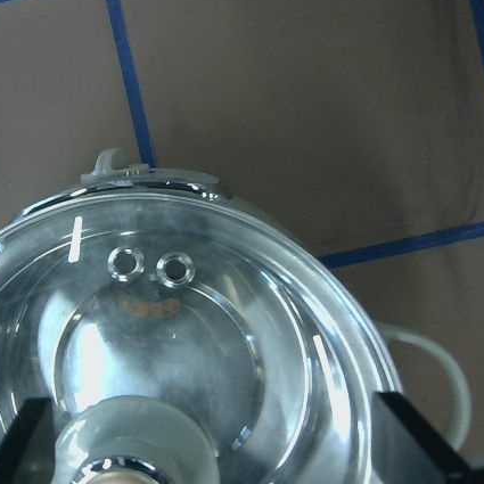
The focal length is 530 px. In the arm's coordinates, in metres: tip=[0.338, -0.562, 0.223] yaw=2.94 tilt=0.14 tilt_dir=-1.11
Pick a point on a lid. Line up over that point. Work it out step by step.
Lid: pixel (162, 295)
Going straight down, the gripper lands at: (212, 318)
Offset right in the image ≈ -0.028 m
Offset up in the image ≈ 0.014 m
Image right, in the arm's axes = (cos(yaw), sin(yaw)) = (cos(2.94), sin(2.94)) = (-0.980, 0.200)
Image up, in the arm's axes = (-sin(yaw), cos(yaw)) = (-0.200, -0.980)
Move = offset right × image right + offset up × image up = -0.028 × (-0.980, 0.200) + 0.014 × (-0.200, -0.980) = (0.025, -0.019) m
New position = tip + move = (0.338, -0.562) + (0.025, -0.019) = (0.363, -0.581) m
Length of the move = √(0.025² + (-0.019)²) = 0.031 m
Already lined up (within 0.02 m)? 0.031 ≥ 0.02, so no
